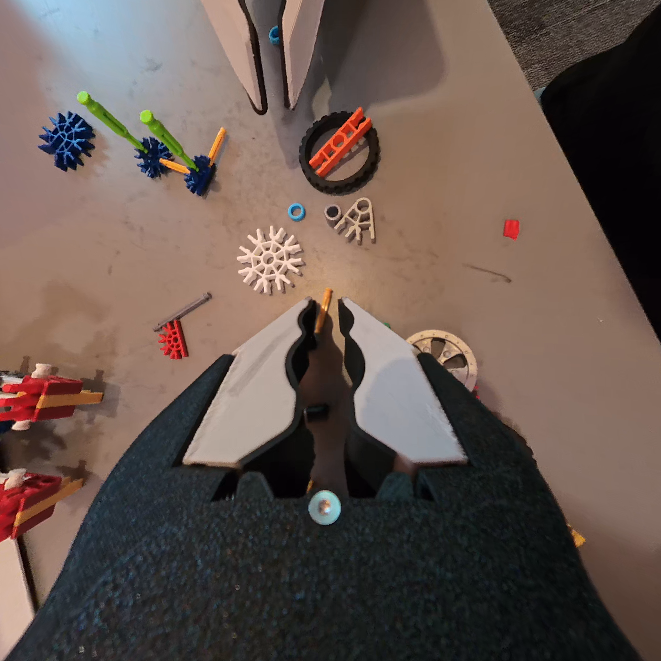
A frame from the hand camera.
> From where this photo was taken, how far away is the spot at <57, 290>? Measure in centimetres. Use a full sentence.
From where the picture was taken, the spot at <57, 290> is about 18.2 centimetres away.
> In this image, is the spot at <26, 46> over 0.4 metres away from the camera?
No.
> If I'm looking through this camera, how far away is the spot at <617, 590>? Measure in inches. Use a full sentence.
The spot at <617, 590> has a depth from the camera of 4.9 inches.
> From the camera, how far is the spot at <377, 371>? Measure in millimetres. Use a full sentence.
Measured from the camera, the spot at <377, 371> is 88 millimetres away.
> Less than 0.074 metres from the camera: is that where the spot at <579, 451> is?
No.
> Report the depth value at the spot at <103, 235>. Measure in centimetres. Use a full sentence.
The spot at <103, 235> has a depth from the camera of 18.0 centimetres.
